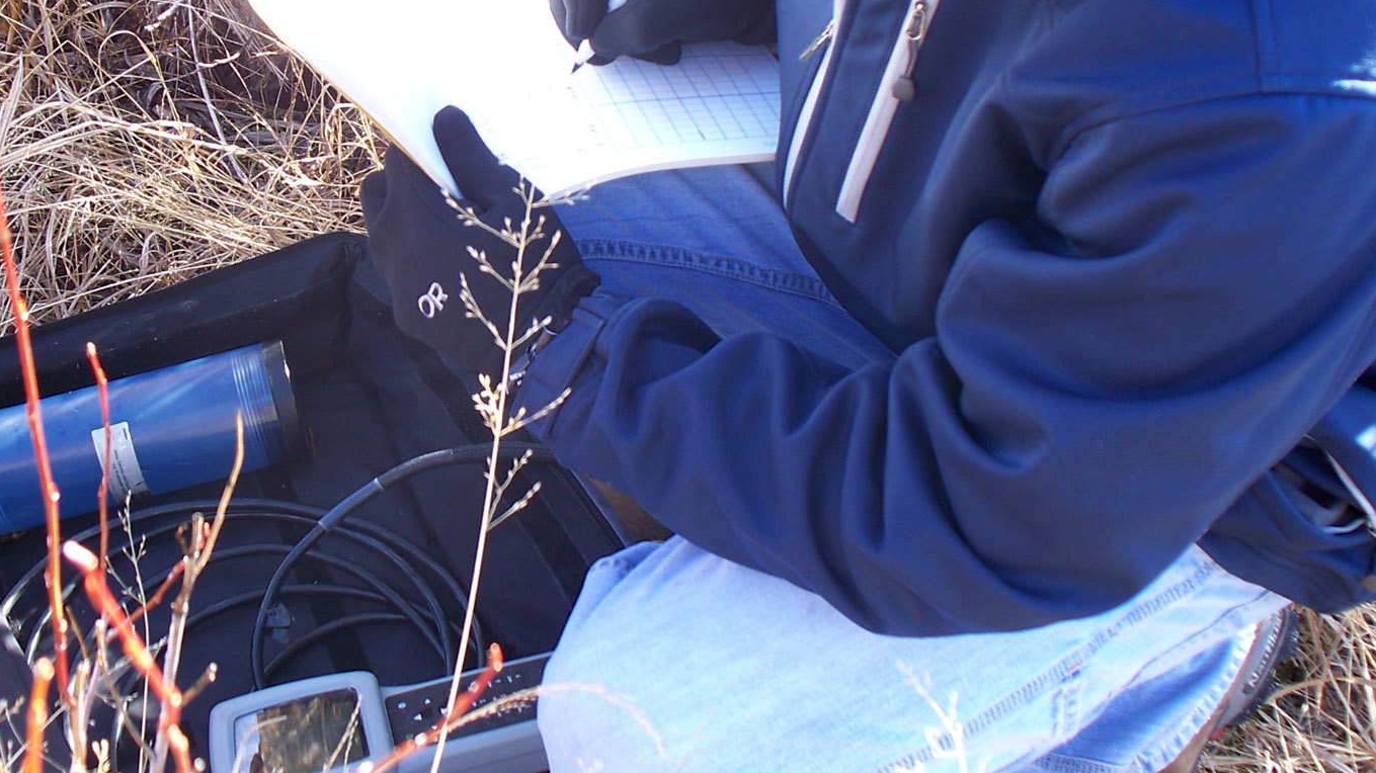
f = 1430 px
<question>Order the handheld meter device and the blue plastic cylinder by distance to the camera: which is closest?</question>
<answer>The handheld meter device.</answer>
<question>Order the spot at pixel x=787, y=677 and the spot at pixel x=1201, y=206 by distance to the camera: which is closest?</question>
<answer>The spot at pixel x=1201, y=206.</answer>
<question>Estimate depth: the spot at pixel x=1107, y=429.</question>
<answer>604 mm.</answer>
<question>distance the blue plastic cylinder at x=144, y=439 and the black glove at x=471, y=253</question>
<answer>332 mm.</answer>
